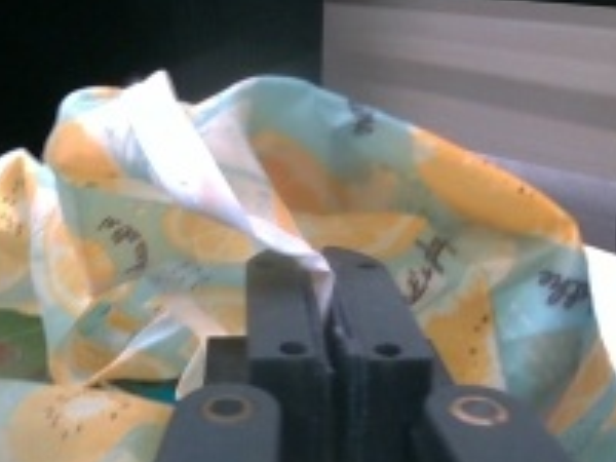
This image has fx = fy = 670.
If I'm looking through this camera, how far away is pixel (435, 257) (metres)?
roughly 0.145 metres
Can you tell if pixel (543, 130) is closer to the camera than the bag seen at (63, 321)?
no
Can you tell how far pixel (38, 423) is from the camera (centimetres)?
roughly 13.5 centimetres
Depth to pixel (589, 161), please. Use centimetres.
roughly 158.4 centimetres
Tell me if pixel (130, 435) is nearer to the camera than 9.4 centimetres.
no
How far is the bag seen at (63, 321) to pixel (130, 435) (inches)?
roughly 1.7 inches
